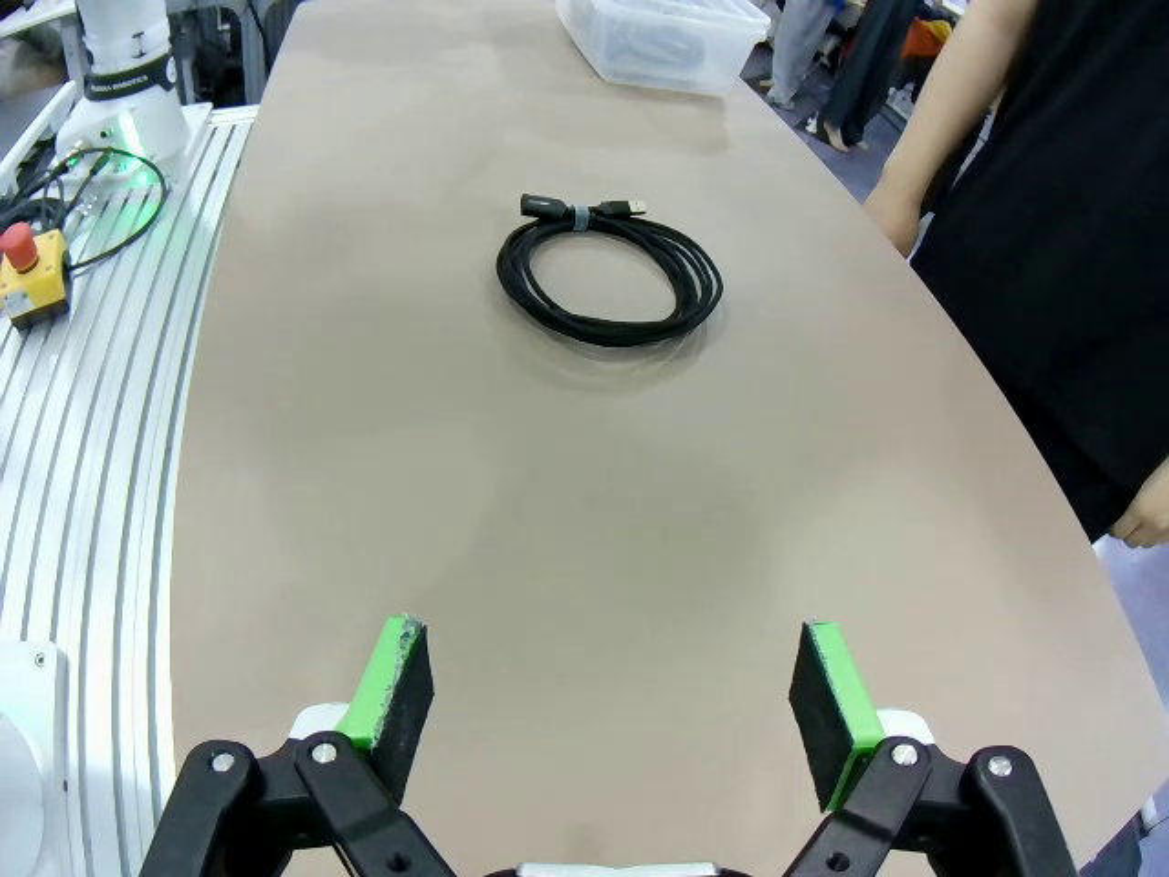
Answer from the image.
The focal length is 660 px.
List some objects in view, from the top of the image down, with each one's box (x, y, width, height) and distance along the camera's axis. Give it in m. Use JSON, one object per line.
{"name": "clear plastic container", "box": [557, 0, 212, 95], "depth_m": 0.636}
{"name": "coiled black cable", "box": [497, 195, 226, 152], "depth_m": 0.466}

